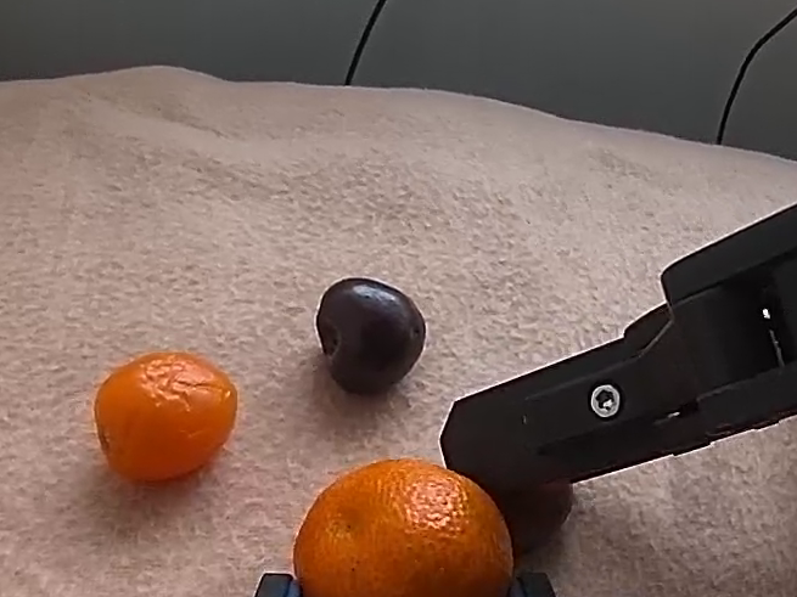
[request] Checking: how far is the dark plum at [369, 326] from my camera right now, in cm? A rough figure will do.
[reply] 16 centimeters
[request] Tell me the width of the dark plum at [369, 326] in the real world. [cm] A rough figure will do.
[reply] 2 centimeters
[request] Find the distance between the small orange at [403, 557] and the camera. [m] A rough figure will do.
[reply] 0.11 meters
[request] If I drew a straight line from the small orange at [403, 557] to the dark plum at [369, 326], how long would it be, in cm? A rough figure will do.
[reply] 6 centimeters
